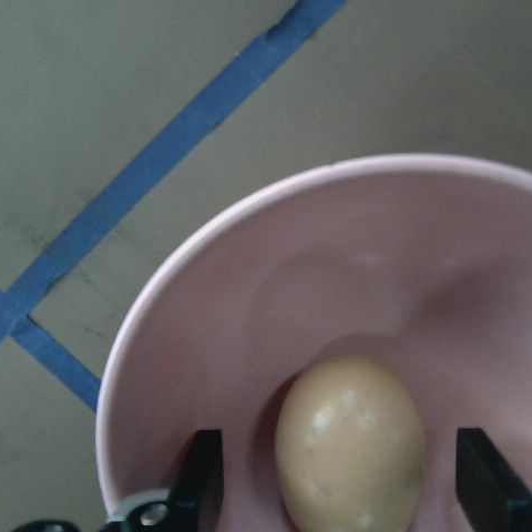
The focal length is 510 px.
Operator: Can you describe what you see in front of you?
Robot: A tan, egg-shaped object sits in a pink bowl between my dark gripper fingers, with blue tape stuck to the grayish surface beneath the bowl.
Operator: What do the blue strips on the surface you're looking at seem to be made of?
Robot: They look like adhesive tape, similar to painter's tape.
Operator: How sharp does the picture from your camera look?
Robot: Slightly soft and grainy
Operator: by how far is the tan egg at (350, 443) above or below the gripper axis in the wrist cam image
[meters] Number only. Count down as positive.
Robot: -0.015
